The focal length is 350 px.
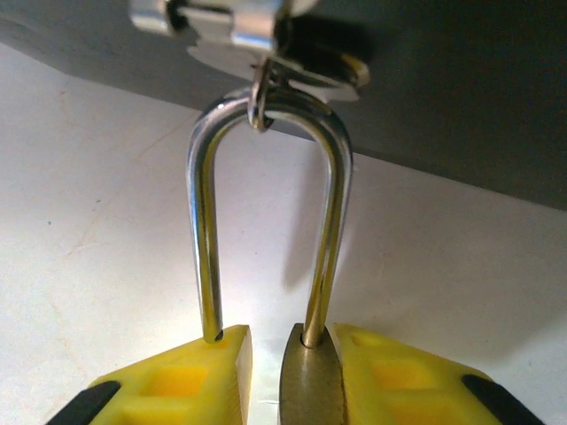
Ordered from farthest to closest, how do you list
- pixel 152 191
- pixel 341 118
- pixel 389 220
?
pixel 152 191 → pixel 389 220 → pixel 341 118

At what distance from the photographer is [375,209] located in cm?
9.5

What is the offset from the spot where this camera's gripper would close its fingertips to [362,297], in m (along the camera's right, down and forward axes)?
(0.020, -0.011, 0.001)

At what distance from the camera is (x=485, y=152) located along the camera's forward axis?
0.209 feet

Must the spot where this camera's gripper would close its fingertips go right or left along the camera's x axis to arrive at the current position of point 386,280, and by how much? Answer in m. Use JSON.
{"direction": "right", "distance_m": 0.026}

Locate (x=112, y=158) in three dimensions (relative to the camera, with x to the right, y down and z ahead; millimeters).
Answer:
(-61, -19, 122)

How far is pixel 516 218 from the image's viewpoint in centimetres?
8.5

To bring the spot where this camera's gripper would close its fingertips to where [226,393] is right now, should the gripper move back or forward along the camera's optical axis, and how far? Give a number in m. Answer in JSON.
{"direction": "back", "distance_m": 0.032}

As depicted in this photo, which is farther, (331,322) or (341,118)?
(331,322)

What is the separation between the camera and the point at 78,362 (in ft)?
0.403

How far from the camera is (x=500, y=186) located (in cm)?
8.0

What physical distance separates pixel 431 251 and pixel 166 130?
0.090m

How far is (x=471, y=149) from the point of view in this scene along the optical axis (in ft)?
0.210

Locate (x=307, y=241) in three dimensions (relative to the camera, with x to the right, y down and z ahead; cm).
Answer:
(0.7, 0.9, 10.0)

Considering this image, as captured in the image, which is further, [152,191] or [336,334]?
[152,191]

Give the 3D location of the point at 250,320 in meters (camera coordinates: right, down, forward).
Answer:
(-0.010, 0.033, 0.104)

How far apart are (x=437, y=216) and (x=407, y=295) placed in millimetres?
22

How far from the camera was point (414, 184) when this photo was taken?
92 mm

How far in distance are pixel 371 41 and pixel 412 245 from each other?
63 millimetres

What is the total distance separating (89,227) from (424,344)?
0.116m

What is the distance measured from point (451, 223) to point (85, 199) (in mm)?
121

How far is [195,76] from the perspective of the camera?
0.252ft

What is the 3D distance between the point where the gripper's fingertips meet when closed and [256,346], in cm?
1.5

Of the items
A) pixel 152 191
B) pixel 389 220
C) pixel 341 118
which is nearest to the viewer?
pixel 341 118

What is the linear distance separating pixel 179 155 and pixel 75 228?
50 mm

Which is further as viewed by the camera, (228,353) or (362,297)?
(362,297)

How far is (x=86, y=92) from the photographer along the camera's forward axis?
0.127 meters
